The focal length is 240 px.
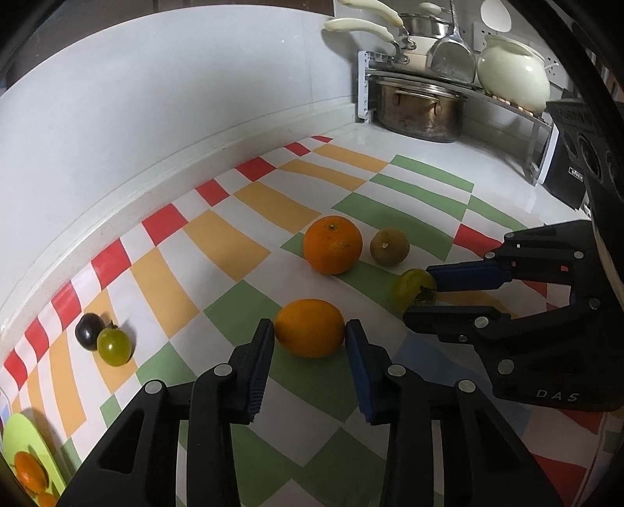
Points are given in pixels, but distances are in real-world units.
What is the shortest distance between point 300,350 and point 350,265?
0.071m

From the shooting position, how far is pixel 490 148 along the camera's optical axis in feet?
1.301

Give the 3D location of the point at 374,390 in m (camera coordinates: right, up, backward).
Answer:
(0.022, -0.043, -0.072)

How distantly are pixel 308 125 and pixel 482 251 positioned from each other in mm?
324

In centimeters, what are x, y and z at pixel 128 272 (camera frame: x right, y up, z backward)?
(-17.5, -0.7, -18.5)

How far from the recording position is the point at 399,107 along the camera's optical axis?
35.6 cm

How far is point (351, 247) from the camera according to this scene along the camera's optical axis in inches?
6.12

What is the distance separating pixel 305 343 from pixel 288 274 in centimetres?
6.9

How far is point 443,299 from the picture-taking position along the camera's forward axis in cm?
14.8

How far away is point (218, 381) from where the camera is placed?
6.9cm

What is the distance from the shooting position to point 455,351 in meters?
0.121

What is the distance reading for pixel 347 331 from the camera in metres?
0.114

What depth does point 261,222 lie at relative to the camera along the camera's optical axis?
0.713ft

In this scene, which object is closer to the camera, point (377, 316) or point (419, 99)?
point (377, 316)

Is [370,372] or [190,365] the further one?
[190,365]

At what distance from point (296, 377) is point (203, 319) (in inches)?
2.96

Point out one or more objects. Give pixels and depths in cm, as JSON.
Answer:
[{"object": "large orange", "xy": [333, 244], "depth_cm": 15.2}, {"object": "counter", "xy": [412, 144], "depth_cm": 36.1}]

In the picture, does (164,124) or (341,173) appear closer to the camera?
(164,124)
